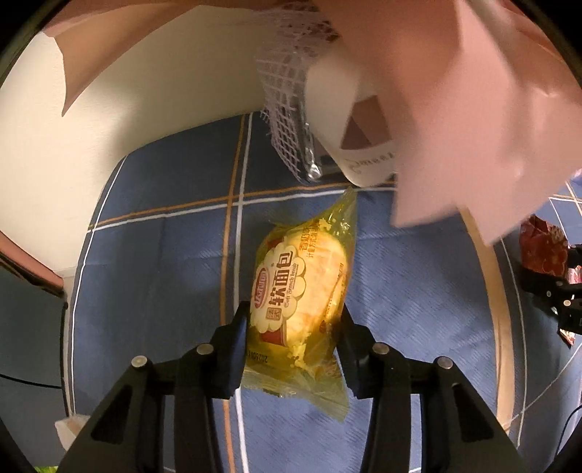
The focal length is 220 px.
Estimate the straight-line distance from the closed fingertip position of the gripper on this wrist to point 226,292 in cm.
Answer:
4.3

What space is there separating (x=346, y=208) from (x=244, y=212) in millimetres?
84

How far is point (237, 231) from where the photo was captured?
0.524 feet

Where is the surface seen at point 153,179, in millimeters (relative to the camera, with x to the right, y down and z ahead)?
(-148, -77, 201)

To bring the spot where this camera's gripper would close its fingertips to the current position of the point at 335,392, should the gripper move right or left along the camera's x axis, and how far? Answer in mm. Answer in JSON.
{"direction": "right", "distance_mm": 21}

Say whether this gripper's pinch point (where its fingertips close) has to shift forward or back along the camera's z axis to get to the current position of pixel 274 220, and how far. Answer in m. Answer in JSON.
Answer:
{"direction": "forward", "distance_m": 0.030}

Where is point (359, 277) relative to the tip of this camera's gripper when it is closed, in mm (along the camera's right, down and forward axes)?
(44, -18, 5)

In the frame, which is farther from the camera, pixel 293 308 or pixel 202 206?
pixel 202 206

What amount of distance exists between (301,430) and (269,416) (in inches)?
0.82

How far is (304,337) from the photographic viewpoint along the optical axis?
8.6 centimetres

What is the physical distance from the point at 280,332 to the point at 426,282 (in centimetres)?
10.3

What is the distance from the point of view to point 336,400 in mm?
85

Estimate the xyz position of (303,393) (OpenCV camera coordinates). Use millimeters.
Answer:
(6, 63, 83)

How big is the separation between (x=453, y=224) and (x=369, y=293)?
0.095m

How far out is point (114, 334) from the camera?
131 mm

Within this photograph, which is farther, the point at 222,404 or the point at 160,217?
the point at 160,217

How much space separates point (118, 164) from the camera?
9.23 inches

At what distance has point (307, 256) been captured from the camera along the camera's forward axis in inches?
3.79

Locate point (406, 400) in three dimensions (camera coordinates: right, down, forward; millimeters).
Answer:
(34, 44, 48)

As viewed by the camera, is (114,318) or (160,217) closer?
(114,318)

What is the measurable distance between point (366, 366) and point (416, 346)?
6.8 centimetres

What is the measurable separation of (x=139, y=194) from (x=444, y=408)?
278mm

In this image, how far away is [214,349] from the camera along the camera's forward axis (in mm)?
74

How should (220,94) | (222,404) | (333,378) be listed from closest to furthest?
(333,378)
(222,404)
(220,94)

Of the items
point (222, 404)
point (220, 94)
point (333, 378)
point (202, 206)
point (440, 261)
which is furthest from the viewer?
point (220, 94)

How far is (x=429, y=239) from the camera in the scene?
141 millimetres

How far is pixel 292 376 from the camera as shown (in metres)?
0.082
